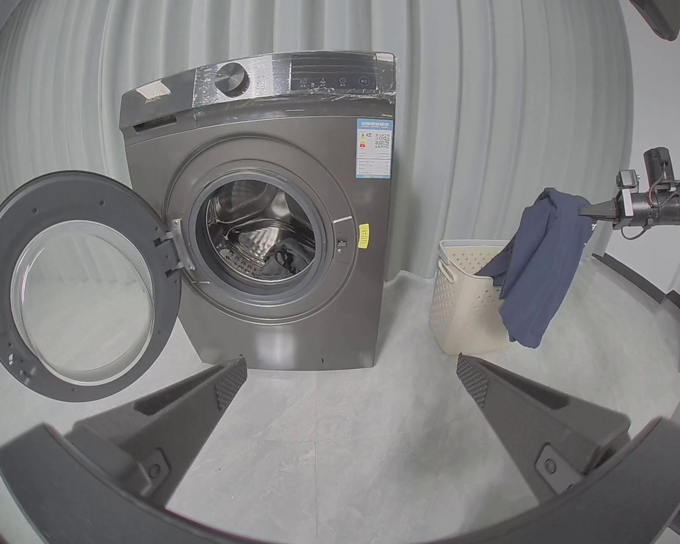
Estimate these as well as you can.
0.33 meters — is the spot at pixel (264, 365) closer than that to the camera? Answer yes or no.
no
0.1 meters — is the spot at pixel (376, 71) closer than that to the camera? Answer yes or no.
no
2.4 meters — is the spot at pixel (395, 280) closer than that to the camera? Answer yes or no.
yes
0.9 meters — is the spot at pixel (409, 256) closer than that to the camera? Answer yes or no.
no
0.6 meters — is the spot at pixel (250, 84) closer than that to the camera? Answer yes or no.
yes
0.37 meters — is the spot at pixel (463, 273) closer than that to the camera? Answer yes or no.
no
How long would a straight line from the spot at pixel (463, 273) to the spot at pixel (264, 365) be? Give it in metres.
around 0.679 meters
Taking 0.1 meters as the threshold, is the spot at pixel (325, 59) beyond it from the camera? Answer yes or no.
yes
